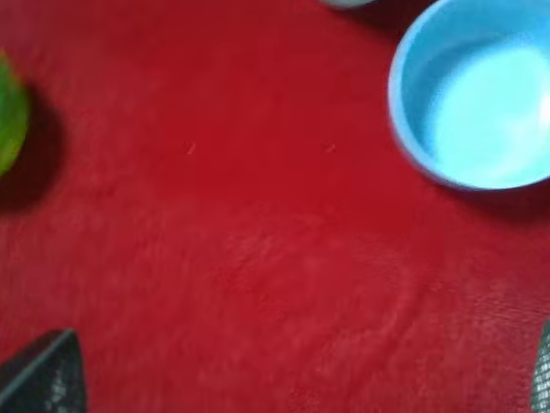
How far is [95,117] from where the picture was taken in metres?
0.390

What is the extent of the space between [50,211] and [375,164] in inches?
8.39

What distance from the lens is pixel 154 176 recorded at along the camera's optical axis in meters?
0.383

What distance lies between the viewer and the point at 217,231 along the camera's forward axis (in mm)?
377

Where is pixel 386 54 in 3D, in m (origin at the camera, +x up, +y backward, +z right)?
(0.098, -0.381, 0.073)

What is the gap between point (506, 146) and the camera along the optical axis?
366mm

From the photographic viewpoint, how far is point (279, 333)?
369mm

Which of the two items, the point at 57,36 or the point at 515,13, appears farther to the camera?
the point at 57,36

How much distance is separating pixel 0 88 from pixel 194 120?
0.114m

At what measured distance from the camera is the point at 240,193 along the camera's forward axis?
37.8cm

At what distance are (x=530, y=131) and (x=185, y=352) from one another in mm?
258

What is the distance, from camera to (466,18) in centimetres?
35.4

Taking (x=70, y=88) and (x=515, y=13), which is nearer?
(x=515, y=13)

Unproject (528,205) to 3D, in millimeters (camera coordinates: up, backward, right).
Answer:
(1, -368, 159)

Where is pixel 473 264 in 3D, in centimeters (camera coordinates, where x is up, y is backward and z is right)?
(-3.6, -36.6, 12.5)

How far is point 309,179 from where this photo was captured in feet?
1.235

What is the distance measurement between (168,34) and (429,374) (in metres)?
0.276

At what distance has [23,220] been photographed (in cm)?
38.7

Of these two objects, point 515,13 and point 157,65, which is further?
point 157,65

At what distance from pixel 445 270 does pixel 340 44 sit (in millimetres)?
161

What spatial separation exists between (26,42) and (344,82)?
0.212 meters
